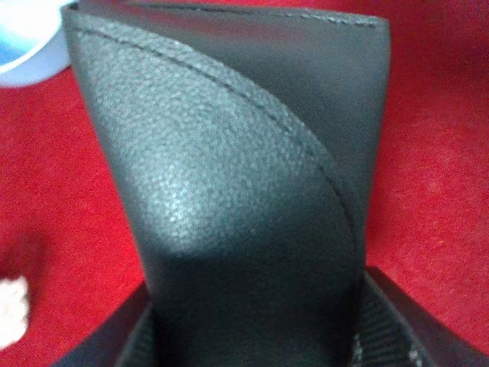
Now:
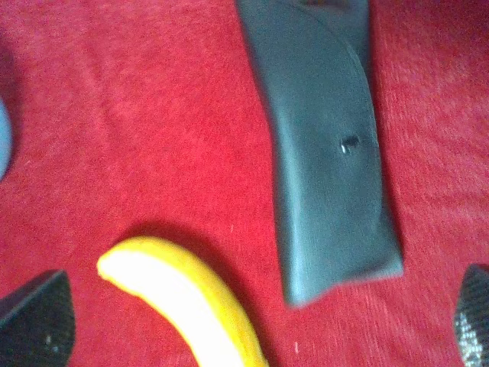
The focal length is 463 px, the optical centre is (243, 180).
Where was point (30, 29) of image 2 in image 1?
out of view
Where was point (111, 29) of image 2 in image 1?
out of view
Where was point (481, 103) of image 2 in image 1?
out of view
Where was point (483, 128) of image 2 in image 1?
out of view
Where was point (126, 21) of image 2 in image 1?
out of view
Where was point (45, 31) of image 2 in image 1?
out of view
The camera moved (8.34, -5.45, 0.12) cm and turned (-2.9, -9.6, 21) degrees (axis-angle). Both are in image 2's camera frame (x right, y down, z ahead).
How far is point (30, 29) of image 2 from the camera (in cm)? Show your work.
Match in image 1: out of view, so can't triangulate
Depth ≈ 31.2 cm
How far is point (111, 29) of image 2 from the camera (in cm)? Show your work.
Match in image 1: out of view, so can't triangulate
Depth ≈ 29.7 cm
